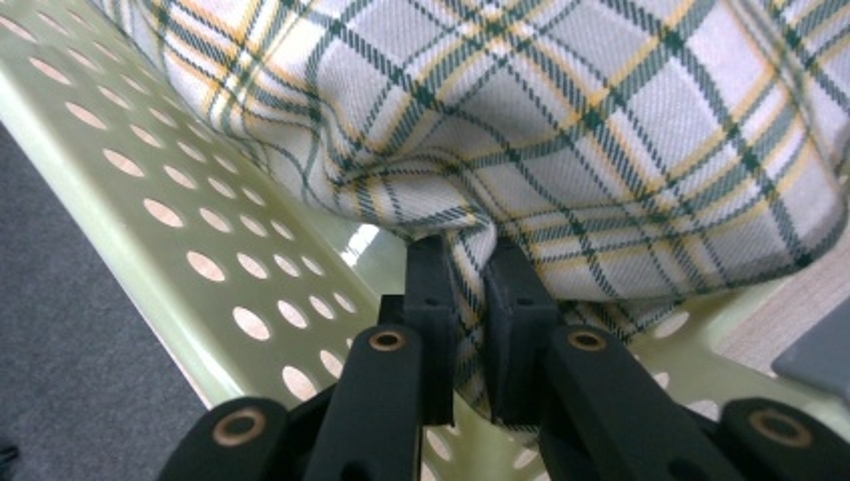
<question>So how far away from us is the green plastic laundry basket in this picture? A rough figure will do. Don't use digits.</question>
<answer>nine centimetres</answer>
